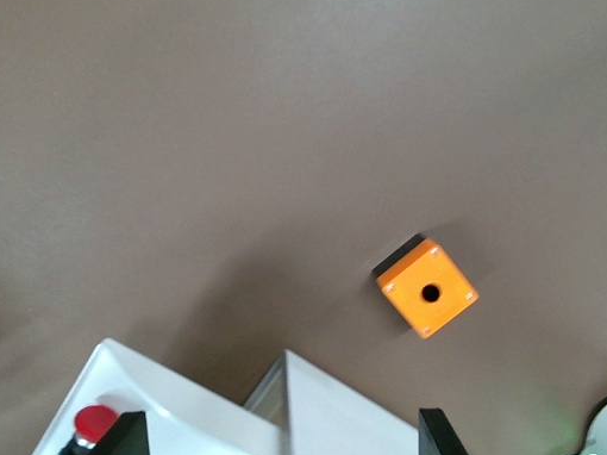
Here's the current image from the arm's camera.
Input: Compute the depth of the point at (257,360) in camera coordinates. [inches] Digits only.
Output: 21.8
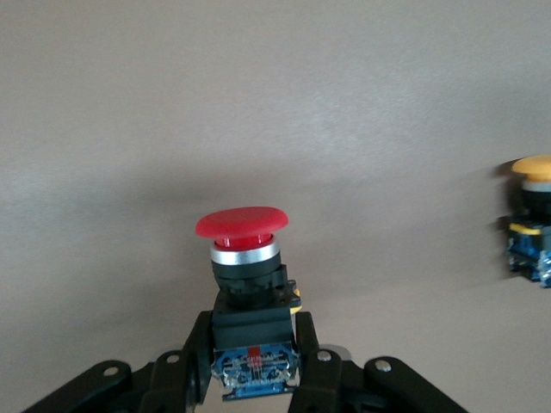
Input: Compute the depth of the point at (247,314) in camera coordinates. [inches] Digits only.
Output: 5.3
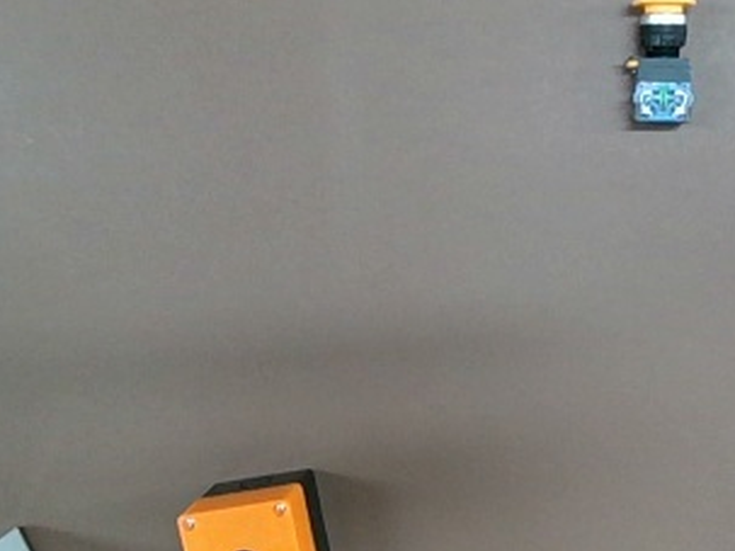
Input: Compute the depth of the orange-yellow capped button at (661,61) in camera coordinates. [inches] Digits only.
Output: 21.6
